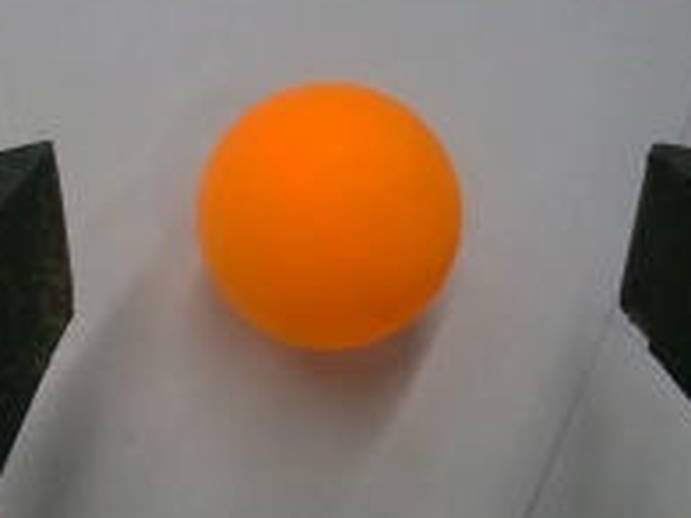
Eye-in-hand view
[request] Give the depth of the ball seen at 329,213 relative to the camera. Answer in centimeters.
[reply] 9.8 centimeters
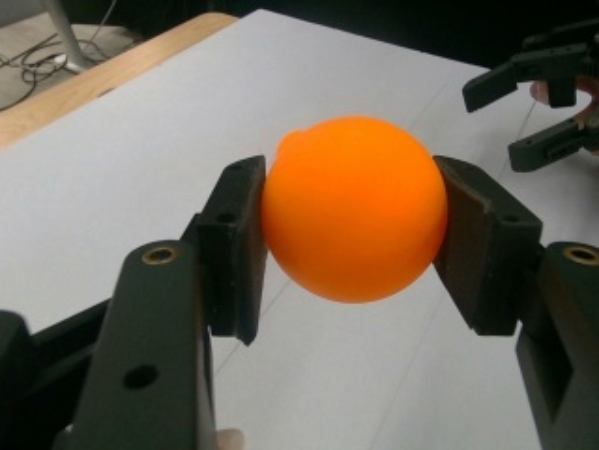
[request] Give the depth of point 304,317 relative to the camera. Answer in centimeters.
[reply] 25.5 centimeters
